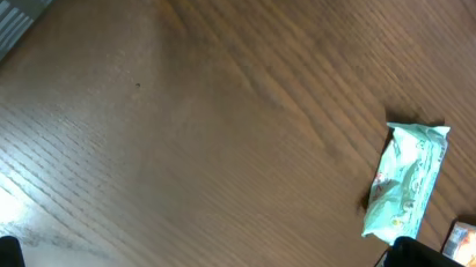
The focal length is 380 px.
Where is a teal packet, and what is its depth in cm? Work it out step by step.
Pixel: (414, 154)
Edge pixels: (389, 242), (420, 125)
Span in pixels = √((420 - 389)² + (242 - 125)²) = 121 px
Actual span ≈ 11.0 cm
Depth = focal length × actual span / span in pixels = 380 × 11.0 / 121 = 34.5 cm
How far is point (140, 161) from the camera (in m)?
0.30
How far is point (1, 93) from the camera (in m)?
0.27
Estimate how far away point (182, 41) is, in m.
0.30
